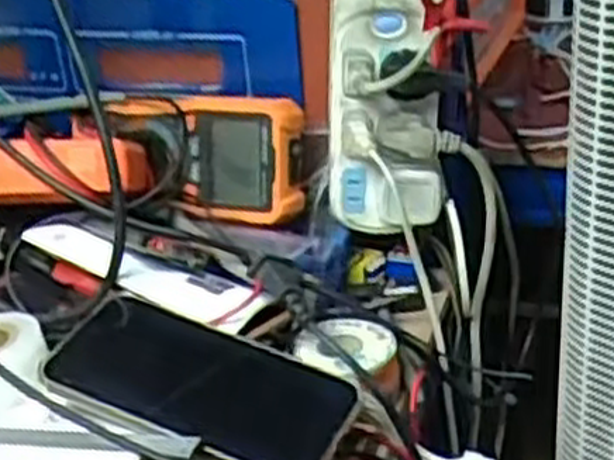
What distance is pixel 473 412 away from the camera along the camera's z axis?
0.764m

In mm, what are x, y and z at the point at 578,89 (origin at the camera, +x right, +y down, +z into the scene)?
(245, -128, 947)

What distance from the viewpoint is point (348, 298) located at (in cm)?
67.8

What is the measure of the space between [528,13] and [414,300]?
1.604 ft

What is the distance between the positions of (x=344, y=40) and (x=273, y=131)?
8.2 centimetres

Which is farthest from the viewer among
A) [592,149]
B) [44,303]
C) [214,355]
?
[592,149]

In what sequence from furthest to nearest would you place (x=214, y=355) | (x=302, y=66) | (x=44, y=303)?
(x=302, y=66) > (x=44, y=303) > (x=214, y=355)

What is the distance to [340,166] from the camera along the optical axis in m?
0.694

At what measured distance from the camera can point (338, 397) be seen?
57.5cm

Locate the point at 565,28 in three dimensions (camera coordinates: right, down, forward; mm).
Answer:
(276, -216, 1120)

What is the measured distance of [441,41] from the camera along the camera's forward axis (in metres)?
0.654

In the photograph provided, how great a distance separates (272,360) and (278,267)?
65 millimetres

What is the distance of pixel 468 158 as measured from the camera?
27.03 inches

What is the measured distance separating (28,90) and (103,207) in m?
0.179

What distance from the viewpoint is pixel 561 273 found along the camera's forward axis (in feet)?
3.295

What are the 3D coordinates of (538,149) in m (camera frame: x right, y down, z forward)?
(0.184, -0.064, 0.834)

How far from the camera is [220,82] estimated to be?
736 millimetres

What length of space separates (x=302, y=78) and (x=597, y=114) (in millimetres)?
461

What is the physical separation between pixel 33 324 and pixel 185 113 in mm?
172

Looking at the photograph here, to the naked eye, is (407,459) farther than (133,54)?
No

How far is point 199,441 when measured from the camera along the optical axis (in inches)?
20.39

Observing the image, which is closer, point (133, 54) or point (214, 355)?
point (214, 355)

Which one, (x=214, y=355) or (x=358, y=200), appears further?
(x=358, y=200)
